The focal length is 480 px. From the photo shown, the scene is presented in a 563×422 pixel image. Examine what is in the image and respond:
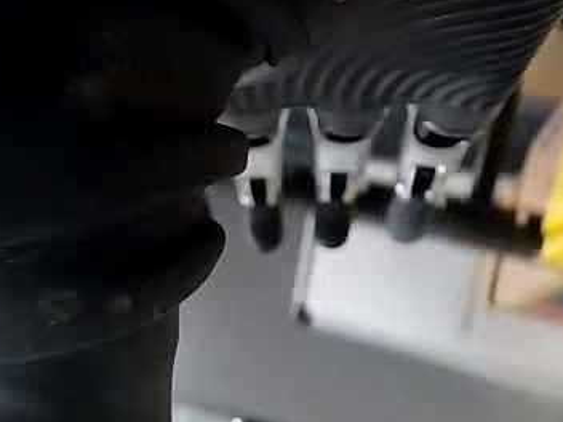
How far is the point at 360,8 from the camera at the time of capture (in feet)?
0.23

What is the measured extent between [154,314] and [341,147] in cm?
9.2

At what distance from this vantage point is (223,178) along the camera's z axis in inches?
2.81

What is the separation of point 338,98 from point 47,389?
6.8cm

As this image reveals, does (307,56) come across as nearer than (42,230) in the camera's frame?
No

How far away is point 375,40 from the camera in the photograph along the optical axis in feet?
0.26

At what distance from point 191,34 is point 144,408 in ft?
0.17

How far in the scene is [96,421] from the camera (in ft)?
0.21

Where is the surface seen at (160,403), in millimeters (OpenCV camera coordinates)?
(-19, 30, 73)

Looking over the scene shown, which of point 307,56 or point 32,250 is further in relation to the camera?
point 307,56

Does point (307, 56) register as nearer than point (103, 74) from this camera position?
No

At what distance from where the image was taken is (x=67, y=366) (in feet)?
0.19

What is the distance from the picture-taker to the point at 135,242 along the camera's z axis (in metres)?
0.06

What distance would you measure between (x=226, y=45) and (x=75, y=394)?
48mm

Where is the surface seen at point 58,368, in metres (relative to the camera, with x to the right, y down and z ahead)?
(-0.028, 0.020, 0.058)

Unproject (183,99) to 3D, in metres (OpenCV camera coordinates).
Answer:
(-0.012, -0.013, 0.061)

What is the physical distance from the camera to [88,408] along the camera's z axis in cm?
6.2

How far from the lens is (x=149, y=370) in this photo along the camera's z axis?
0.07 m

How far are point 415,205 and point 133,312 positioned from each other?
0.13m

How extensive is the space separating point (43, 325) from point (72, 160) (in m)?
0.02

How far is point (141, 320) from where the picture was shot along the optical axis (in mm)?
60
